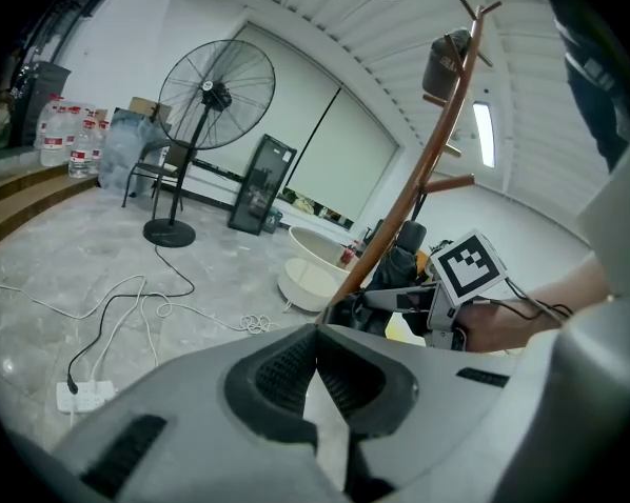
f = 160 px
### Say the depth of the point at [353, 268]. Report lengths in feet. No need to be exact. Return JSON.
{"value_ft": 1}

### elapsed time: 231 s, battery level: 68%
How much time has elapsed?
231 seconds

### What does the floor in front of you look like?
It is a pale grey, shiny floor with a marbled look.

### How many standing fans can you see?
There is one standing fan.

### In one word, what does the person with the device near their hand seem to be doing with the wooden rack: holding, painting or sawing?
Holding

